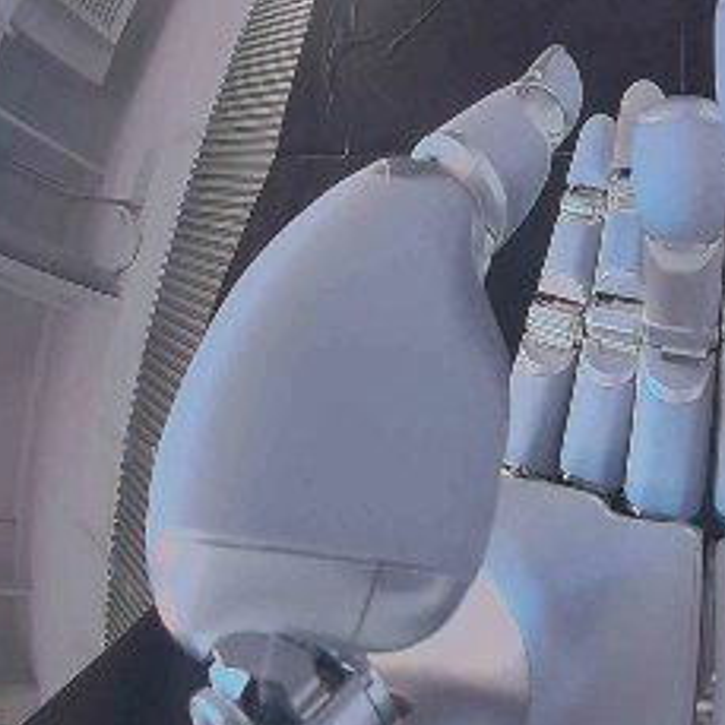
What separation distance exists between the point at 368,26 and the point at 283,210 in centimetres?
46.8

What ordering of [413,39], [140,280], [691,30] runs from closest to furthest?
[691,30], [413,39], [140,280]

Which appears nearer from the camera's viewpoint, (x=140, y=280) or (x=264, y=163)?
(x=264, y=163)

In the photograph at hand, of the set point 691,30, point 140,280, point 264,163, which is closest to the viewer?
point 691,30

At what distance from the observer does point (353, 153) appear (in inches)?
38.87

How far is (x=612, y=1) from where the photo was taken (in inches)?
24.19

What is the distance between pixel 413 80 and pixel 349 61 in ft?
0.815

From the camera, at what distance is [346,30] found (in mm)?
1086

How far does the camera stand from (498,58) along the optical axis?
0.772m

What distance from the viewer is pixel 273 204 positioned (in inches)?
45.09

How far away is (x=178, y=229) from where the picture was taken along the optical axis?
1436mm

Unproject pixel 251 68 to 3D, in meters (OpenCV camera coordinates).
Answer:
(-0.428, -0.790, 1.355)

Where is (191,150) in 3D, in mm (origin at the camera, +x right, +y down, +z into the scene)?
(-656, -581, 1472)

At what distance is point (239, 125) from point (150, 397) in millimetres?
773

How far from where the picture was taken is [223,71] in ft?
4.804

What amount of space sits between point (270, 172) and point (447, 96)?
563 mm

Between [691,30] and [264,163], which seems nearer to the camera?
[691,30]

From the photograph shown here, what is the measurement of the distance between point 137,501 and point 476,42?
1508mm

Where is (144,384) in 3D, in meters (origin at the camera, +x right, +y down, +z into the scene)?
(-0.751, 0.089, 1.439)

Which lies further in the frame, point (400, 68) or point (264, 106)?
point (264, 106)

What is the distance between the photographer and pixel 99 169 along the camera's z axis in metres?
1.818

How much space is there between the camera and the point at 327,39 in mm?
1129

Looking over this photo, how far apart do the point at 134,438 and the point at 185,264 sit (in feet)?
1.684
